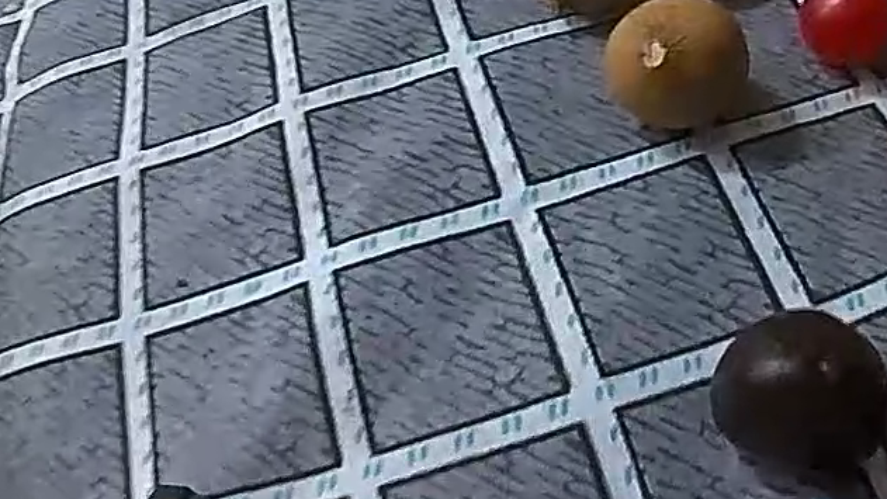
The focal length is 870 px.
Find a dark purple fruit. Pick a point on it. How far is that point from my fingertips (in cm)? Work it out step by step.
Where the fingertips would meet: pixel (502, 489), depth ≈ 13.1 cm
Dark purple fruit: pixel (803, 391), depth ≈ 11.6 cm
Ahead = object depth - fingertip depth = 11.6 - 13.1 = -1.5 cm
Right of the fingertips ≈ 4.2 cm
Down from the fingertips ≈ -1.7 cm
Distance = sqrt(ahead^2 + right^2 + down^2) = sqrt((-1.5)^2 + 4.2^2 + (-1.7)^2) = 4.8 cm
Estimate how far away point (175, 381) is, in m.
0.151
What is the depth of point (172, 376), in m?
0.151
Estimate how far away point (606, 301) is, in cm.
14.7
